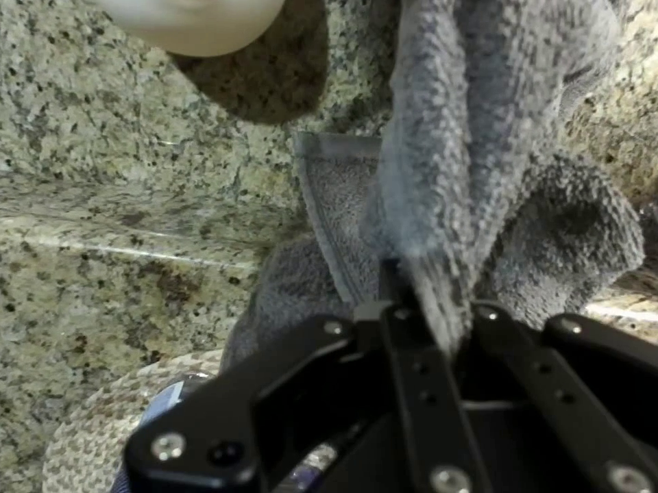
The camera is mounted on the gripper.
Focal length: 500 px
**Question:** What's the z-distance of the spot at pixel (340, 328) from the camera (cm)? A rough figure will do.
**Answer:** 12 cm

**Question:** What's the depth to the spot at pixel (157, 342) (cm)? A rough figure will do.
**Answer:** 35 cm

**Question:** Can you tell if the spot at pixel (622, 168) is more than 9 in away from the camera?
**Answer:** yes

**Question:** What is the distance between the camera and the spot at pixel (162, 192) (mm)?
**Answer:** 422 mm

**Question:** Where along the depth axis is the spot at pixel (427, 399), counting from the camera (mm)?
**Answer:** 90 mm

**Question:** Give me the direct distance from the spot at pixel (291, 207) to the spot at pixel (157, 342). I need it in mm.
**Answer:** 155 mm

